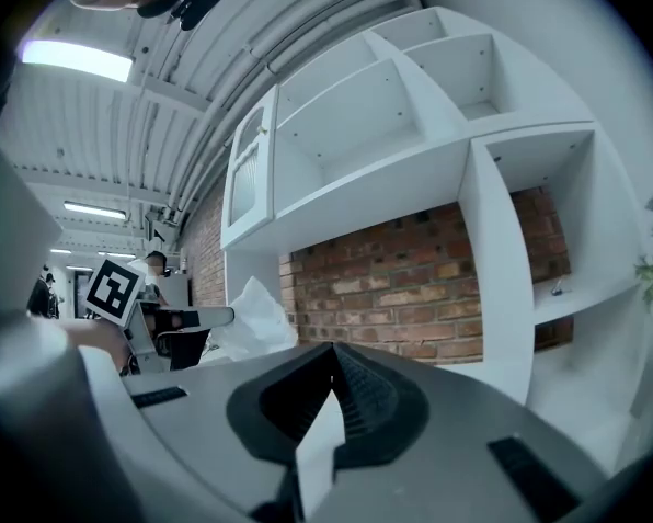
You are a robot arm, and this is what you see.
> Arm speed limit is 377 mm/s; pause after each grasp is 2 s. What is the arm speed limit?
377 mm/s
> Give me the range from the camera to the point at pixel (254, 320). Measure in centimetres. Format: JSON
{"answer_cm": 21.5}
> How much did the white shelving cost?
Can't tell from the photo.
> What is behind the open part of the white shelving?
A brick wall is behind it.
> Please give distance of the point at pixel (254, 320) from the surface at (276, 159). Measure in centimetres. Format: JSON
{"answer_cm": 42.0}
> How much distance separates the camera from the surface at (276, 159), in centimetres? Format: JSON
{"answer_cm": 41.3}
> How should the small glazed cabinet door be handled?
Swing it gently by its frame, without pressing on the pane.
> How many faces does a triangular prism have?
Five
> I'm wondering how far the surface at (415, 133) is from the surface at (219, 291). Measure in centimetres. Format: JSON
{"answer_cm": 164.8}
